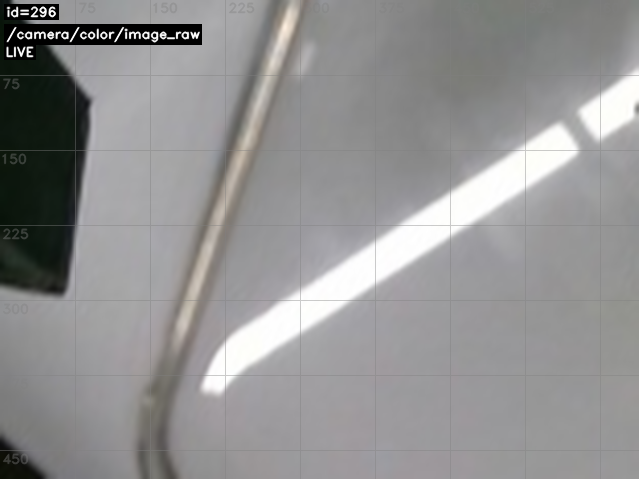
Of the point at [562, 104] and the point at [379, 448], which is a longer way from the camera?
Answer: the point at [379, 448]
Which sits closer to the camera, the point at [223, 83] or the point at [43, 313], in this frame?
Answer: the point at [223, 83]
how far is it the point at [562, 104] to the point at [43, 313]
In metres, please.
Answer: 0.106 m
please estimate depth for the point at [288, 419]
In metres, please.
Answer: 0.180 m
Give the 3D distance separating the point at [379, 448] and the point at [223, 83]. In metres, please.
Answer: 0.078 m
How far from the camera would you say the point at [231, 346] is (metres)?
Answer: 0.176 m
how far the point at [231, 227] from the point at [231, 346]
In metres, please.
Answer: 0.025 m
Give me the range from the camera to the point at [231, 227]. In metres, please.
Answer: 0.166 m
